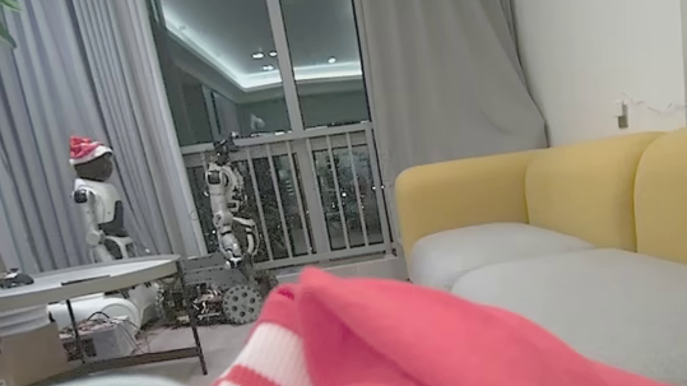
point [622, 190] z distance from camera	1.88 m
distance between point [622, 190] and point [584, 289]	0.72 m
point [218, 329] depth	3.36 m
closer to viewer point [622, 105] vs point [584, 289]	point [584, 289]
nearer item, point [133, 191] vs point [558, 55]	point [558, 55]
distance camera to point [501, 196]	3.01 m
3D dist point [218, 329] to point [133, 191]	1.10 m
